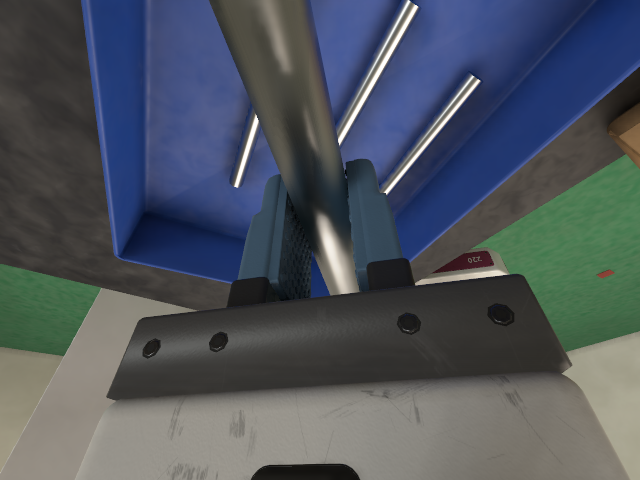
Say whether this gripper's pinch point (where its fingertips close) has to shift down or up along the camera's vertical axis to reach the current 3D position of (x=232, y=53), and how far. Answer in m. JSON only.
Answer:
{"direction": "up", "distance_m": 0.027}

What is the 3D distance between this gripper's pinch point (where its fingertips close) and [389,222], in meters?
0.047

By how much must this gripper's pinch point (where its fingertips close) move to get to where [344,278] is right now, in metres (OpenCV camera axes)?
(0.009, 0.036, 0.009)

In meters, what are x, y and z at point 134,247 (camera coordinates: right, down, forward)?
(-0.244, 0.010, 0.383)

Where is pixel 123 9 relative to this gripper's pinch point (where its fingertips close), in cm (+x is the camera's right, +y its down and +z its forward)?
(-14.6, -15.0, 8.2)

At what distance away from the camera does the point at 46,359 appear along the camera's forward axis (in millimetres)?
3122

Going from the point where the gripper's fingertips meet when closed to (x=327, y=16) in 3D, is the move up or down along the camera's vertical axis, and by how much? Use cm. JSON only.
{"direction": "up", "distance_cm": 17.3}

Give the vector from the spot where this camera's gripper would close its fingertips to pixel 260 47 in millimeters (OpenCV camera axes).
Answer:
(-16, -25, -66)

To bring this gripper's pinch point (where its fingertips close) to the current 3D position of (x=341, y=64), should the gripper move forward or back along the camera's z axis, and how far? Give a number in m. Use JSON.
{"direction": "forward", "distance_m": 0.147}

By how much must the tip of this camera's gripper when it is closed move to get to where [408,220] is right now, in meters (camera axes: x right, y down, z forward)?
(0.118, -0.009, 0.270)

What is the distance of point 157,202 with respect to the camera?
0.409 metres

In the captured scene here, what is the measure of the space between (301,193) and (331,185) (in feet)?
0.034

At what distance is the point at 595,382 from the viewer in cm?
293.2

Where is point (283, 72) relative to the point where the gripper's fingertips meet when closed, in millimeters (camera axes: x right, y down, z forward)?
(-11, -22, -62)

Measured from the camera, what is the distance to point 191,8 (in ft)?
0.800

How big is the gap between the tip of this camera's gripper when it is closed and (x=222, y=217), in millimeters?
337

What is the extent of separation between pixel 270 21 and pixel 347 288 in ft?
0.372

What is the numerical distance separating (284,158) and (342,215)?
3.3cm

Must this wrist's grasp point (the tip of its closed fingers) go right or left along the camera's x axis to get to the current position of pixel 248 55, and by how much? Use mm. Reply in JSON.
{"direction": "left", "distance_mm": 19}

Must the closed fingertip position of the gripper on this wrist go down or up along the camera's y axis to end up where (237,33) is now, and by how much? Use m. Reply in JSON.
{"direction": "up", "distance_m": 0.027}
